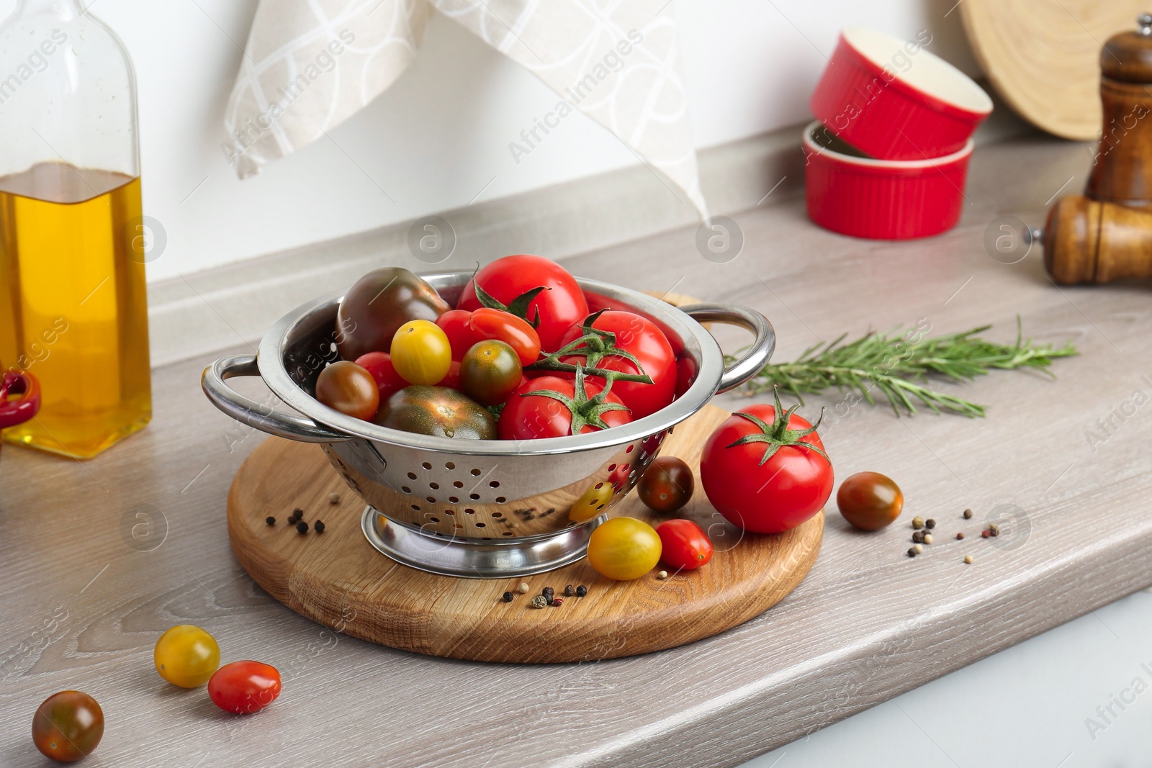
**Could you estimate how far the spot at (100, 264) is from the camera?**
approx. 87.9cm

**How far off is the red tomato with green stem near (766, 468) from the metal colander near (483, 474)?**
approx. 14.7cm

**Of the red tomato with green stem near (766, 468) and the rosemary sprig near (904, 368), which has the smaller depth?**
the red tomato with green stem

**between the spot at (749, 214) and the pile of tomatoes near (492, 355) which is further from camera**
the spot at (749, 214)

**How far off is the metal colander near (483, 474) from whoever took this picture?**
approx. 74.1cm

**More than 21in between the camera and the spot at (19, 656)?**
yes

